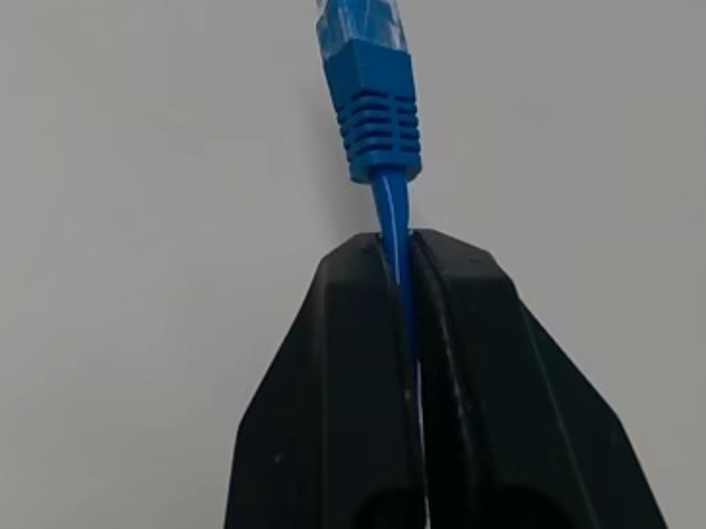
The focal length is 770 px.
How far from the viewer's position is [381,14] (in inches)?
4.41

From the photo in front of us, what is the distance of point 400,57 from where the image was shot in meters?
0.110

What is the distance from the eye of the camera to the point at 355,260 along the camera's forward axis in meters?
0.085

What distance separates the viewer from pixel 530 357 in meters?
0.071

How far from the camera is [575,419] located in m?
0.068

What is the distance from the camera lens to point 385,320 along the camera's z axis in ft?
0.241

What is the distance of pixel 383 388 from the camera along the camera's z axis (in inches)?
2.64
